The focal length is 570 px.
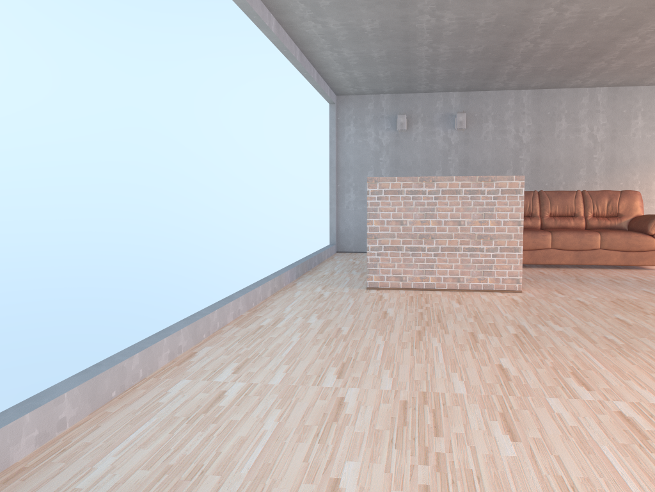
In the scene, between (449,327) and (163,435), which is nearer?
(163,435)

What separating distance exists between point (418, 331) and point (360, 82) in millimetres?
5083

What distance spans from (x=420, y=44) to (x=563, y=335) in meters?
3.64

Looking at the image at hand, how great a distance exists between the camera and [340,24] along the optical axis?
526cm

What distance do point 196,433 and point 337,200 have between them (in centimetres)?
713

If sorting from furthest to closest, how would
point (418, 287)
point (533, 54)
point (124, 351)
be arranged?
point (533, 54) > point (418, 287) > point (124, 351)

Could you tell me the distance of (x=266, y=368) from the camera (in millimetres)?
2877

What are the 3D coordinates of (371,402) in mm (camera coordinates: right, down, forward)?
(184, 657, 2383)

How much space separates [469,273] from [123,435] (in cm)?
379

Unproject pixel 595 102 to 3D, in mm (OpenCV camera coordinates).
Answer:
(3934, -2105, 8317)

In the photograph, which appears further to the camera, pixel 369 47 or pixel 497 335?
pixel 369 47

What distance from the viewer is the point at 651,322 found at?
3.90m

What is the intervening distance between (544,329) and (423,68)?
433 centimetres

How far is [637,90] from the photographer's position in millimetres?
8220

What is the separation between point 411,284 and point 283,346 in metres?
2.28

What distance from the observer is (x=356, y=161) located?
8938mm

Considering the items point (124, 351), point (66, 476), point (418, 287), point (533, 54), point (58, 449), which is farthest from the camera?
point (533, 54)

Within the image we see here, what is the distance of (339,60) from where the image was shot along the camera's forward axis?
6.65 meters

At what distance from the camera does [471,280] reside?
5223mm

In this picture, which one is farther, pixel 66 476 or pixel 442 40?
pixel 442 40

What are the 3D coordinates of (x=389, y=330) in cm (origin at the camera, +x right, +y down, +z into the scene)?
(41, 55, 370)

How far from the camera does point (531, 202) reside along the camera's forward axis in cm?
760

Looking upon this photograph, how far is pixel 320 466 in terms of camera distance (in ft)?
5.96
